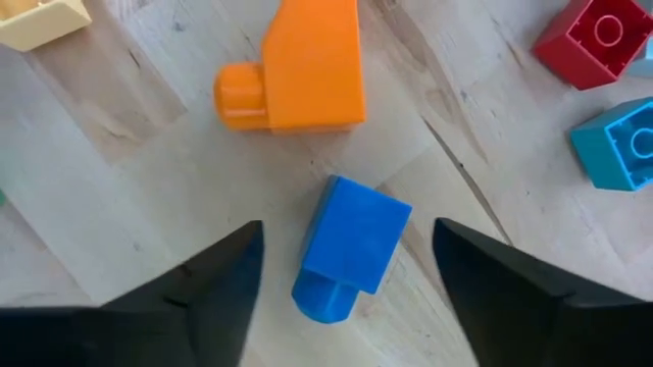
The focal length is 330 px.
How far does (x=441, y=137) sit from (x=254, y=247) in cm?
10.9

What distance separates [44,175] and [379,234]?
151 mm

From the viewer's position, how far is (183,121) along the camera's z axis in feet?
0.498

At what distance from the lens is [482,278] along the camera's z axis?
8.0 cm

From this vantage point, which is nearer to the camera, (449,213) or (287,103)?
(287,103)

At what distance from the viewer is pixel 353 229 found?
0.127 meters

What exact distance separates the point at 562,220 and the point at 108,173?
0.221m

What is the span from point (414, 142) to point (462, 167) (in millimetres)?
27

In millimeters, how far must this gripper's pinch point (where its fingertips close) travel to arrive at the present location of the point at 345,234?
19

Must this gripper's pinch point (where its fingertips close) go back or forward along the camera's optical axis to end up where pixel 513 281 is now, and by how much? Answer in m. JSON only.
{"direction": "back", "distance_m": 0.040}

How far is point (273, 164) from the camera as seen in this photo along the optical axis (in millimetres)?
156

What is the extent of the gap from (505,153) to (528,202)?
0.027m

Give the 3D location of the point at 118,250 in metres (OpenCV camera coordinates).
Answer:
(-0.095, 0.032, 0.152)

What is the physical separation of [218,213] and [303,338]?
0.238 feet

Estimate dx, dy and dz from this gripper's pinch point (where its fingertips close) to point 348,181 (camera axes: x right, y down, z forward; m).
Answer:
(-0.002, -0.018, 0.017)

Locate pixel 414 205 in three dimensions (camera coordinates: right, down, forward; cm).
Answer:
(4.3, 1.2, 16.1)

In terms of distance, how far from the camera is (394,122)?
6.26 inches

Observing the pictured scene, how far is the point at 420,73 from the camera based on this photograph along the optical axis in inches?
6.26

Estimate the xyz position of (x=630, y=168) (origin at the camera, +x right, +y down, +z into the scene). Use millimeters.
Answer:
(136, -6, 146)

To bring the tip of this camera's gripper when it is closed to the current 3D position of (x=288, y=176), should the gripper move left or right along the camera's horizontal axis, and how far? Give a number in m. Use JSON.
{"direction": "left", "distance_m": 0.028}

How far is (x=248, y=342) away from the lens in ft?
0.518

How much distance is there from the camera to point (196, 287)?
0.064 metres

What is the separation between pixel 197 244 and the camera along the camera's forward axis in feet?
0.506

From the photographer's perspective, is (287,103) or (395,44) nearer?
(287,103)

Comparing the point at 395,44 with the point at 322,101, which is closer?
the point at 322,101
